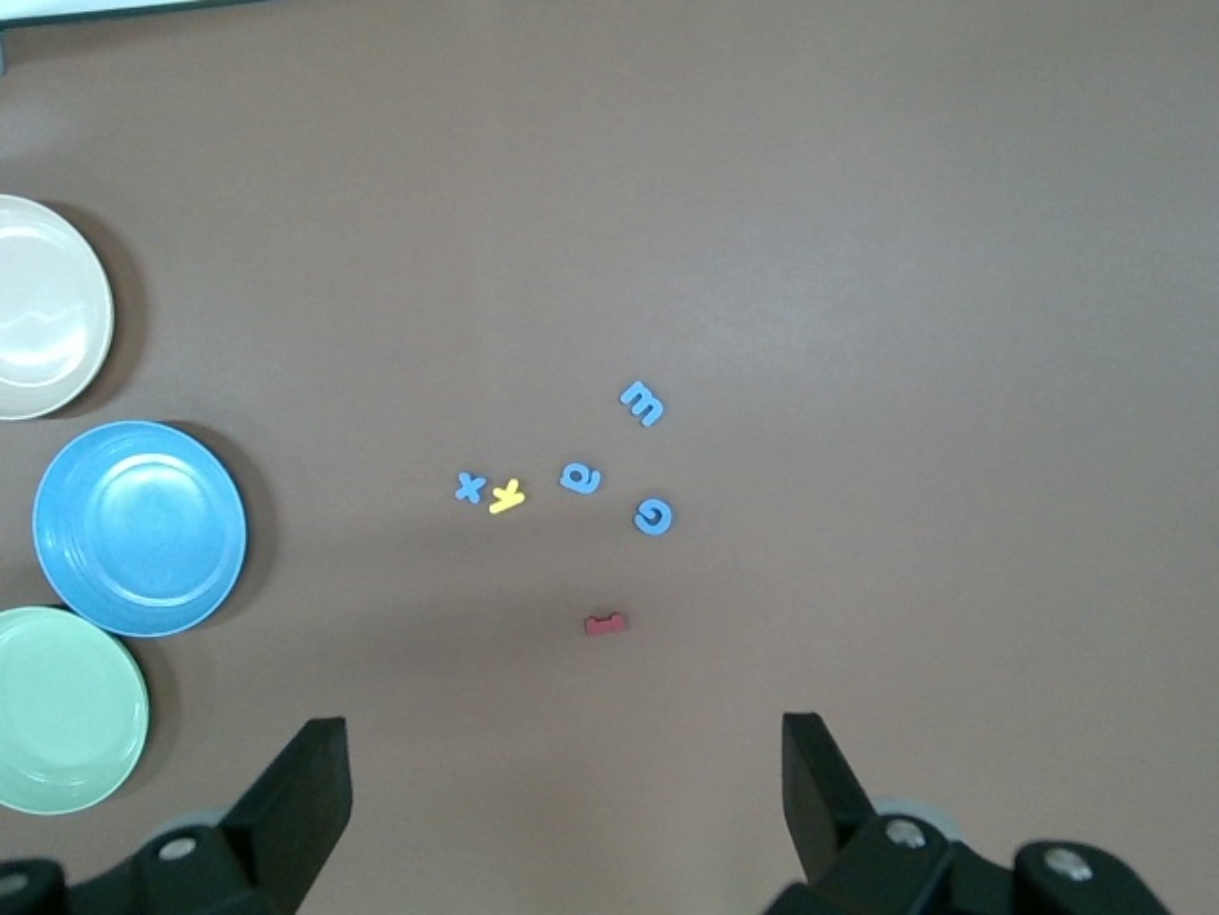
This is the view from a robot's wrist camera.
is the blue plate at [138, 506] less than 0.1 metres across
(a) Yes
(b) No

(b)

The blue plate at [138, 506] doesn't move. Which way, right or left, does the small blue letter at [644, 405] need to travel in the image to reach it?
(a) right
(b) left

(b)

